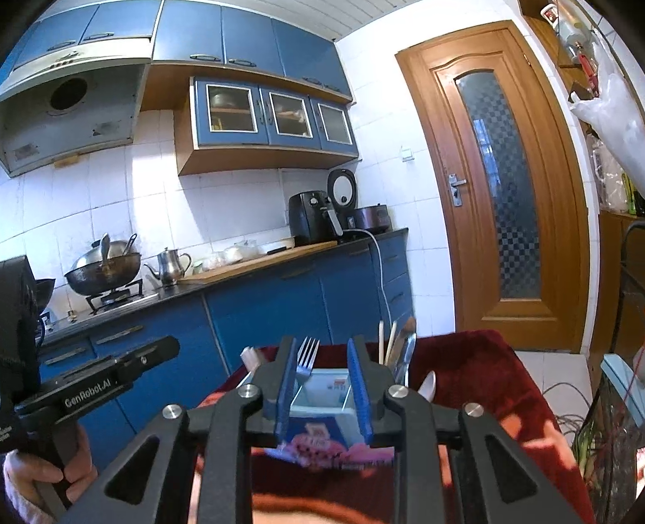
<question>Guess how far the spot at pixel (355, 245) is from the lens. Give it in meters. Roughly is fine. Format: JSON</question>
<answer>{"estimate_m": 1.20}</answer>
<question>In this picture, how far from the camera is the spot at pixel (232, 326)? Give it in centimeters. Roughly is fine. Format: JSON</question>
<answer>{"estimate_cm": 75}</answer>
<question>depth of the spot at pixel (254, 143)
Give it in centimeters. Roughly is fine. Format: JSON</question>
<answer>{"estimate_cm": 107}</answer>
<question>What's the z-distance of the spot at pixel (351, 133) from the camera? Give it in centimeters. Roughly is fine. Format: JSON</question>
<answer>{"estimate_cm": 159}</answer>
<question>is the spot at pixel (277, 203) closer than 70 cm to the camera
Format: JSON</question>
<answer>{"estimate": false}</answer>
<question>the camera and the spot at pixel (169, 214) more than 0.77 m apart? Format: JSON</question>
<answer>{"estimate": true}</answer>
